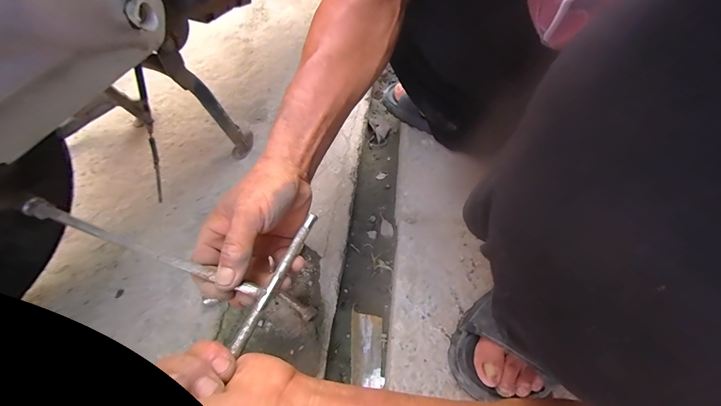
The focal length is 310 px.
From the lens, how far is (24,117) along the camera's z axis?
0.812 ft

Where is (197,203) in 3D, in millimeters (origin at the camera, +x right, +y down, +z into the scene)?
(-273, 0, 521)

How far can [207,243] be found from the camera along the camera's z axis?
0.267 m

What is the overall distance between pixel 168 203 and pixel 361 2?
1.440ft

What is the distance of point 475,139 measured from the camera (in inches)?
19.35

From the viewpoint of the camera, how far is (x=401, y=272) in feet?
1.518

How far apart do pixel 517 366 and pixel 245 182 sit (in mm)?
357

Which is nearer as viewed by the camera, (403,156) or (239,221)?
(239,221)

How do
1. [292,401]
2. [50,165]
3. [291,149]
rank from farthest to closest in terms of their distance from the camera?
[50,165] → [291,149] → [292,401]

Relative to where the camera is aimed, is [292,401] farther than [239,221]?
No

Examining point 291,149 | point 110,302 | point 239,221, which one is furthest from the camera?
point 110,302

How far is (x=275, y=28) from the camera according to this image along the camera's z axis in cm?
85.4

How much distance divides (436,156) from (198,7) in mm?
425

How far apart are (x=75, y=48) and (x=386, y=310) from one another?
0.451 metres

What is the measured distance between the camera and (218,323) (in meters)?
0.420

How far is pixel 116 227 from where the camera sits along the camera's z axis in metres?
0.496

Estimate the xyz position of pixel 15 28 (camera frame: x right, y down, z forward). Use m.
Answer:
(-0.246, -0.124, 0.222)

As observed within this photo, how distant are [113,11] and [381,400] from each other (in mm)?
392

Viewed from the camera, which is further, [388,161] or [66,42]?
[388,161]

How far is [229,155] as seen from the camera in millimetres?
588

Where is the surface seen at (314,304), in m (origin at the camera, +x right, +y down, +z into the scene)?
(-0.065, 0.143, 0.439)

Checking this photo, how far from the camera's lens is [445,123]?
519 mm

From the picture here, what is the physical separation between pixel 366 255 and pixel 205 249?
28.7cm
